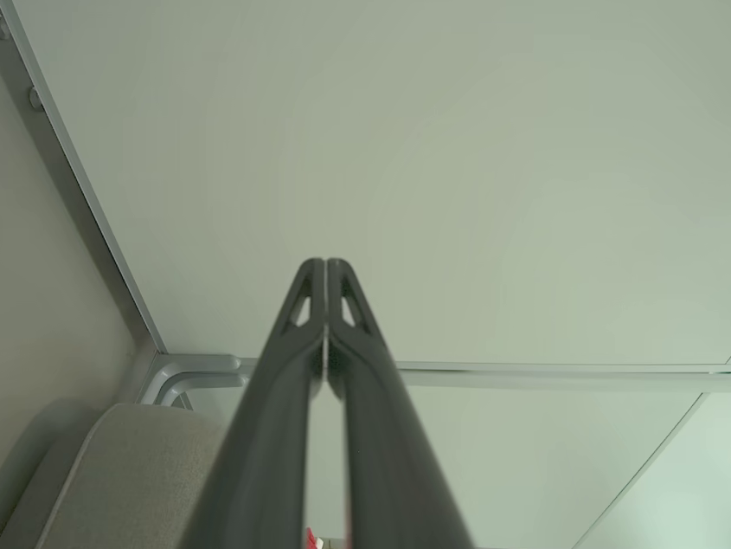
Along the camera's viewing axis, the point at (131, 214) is 63.6 cm out.
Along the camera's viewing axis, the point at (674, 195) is 60.2 cm out.
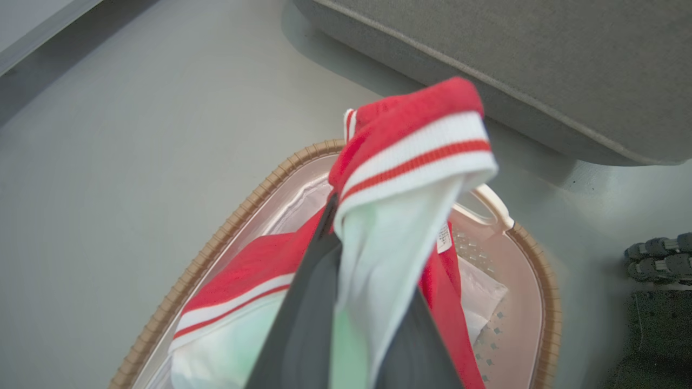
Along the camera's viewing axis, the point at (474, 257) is 22.2 cm out.
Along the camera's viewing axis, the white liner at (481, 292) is 21.9 cm out.
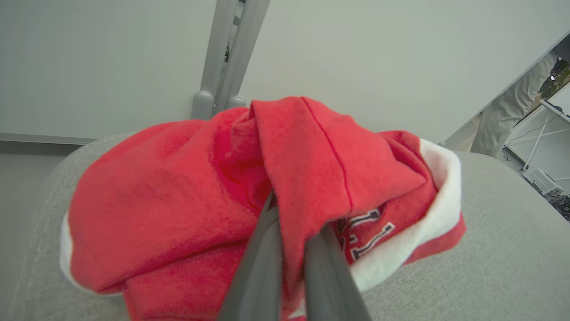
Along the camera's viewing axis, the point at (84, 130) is 42.2 cm out.
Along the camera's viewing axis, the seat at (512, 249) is 26.1 cm out.
